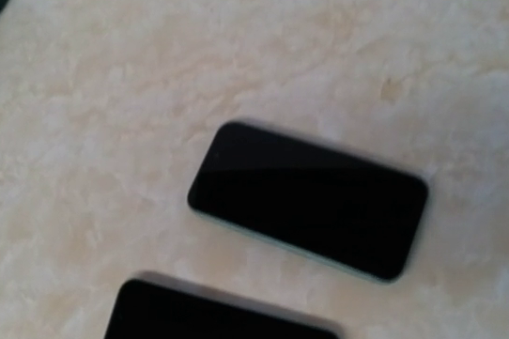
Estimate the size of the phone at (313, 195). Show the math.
Real span ≈ 14.6 cm
Opposite edges: (206, 156), (415, 234)
Span in the image = √((415 - 206)² + (234 - 156)²) = 223 px
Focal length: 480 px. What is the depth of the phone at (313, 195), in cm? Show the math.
Distance from the camera = focal length · real span / span in the image = 480 · 14.6 / 223 = 31.4 cm
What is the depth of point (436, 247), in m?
0.28
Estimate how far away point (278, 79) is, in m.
0.34
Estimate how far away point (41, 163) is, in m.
0.38
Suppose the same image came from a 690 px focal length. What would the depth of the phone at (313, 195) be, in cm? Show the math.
Distance from the camera = focal length · real span / span in the image = 690 · 14.6 / 223 = 45.2 cm
